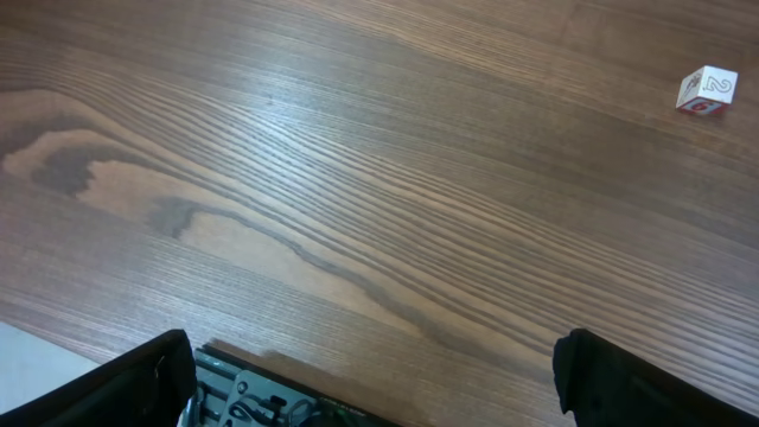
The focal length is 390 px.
### How far left/right, up/down and in/out from the fingertips is the stray cube, in inches? Digits only. Positive means left and down and forward.
-11.6, -0.9, +11.3

